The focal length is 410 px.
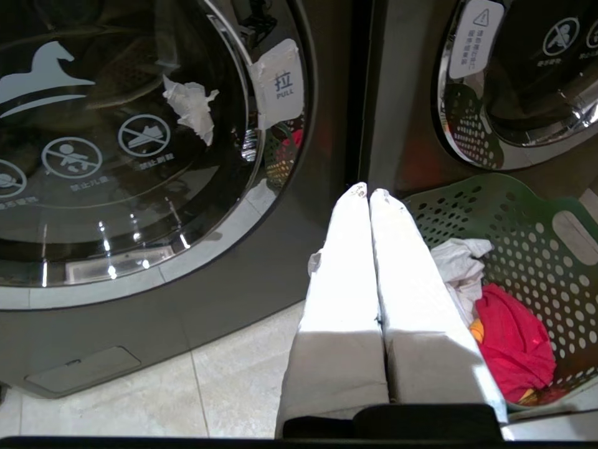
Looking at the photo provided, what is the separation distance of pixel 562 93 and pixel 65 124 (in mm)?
676

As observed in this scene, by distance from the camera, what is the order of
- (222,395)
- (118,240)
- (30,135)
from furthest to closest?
1. (222,395)
2. (118,240)
3. (30,135)

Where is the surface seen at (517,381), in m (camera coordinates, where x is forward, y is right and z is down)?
(0.672, 0.373, 0.270)

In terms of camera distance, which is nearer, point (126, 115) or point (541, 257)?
point (126, 115)

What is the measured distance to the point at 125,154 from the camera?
17.56 inches

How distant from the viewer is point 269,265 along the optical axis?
0.73 m

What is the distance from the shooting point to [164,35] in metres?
0.37

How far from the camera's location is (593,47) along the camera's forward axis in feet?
1.83

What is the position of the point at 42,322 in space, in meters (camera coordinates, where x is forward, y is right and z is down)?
(0.612, -0.370, 0.141)

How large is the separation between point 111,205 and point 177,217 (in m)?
0.09

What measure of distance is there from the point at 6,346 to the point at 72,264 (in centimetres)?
20.8

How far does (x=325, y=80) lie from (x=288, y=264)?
0.37m

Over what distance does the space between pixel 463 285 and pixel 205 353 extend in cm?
55.9

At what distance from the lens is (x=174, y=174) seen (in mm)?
499

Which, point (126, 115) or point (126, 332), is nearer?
point (126, 115)

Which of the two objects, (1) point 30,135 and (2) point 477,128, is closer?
(1) point 30,135

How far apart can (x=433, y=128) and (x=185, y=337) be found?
59.5 centimetres

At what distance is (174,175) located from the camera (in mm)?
500

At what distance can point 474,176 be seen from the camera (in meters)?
0.71

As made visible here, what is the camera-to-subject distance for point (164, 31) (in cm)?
36.8

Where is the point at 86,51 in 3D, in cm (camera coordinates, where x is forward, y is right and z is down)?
(35.4, -17.8, -14.4)

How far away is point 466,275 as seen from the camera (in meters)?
0.80

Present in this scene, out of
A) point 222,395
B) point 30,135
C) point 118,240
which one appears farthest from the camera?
point 222,395
